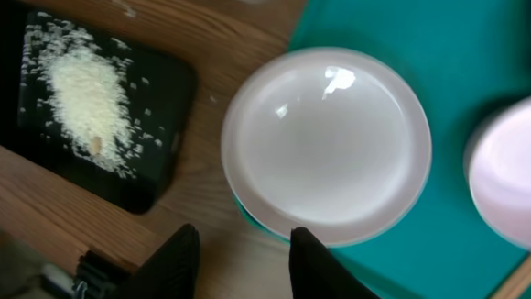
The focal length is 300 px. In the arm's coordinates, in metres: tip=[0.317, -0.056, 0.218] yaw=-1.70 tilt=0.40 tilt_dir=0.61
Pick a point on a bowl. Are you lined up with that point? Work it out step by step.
Bowl: pixel (327, 139)
Where the gripper would land: (302, 135)
Gap right in the image ≈ 0.023 m
Gap up in the image ≈ -0.002 m
Image right, in the arm's axes = (cos(yaw), sin(yaw)) = (cos(-1.70), sin(-1.70)) = (-0.129, -0.992)
Image up, in the arm's axes = (-sin(yaw), cos(yaw)) = (0.992, -0.129)
Move = gap right · image right + gap up · image up = 0.023 · (-0.129, -0.992) + (-0.002) · (0.992, -0.129) = (-0.005, -0.023) m
Goal = tip + move = (0.317, -0.056) + (-0.005, -0.023) = (0.312, -0.079) m
Length of the move = √((-0.005)² + (-0.023)²) = 0.024 m
Lined up (within 0.02 m)? 0.024 ≥ 0.02, so no
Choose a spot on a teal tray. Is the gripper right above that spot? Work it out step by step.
Teal tray: pixel (434, 19)
Where the gripper would land: (302, 135)
Gap right in the image ≈ 0.107 m
Gap up in the image ≈ 0.107 m
Image right, in the arm's axes = (cos(yaw), sin(yaw)) = (cos(-1.70), sin(-1.70)) = (-0.129, -0.992)
Image up, in the arm's axes = (-sin(yaw), cos(yaw)) = (0.992, -0.129)
Move = gap right · image right + gap up · image up = 0.107 · (-0.129, -0.992) + 0.107 · (0.992, -0.129) = (0.092, -0.120) m
Goal = tip + move = (0.317, -0.056) + (0.092, -0.120) = (0.409, -0.176) m
Length of the move = √(0.092² + (-0.120)²) = 0.151 m
Lined up (within 0.02 m)? 0.151 ≥ 0.02, so no
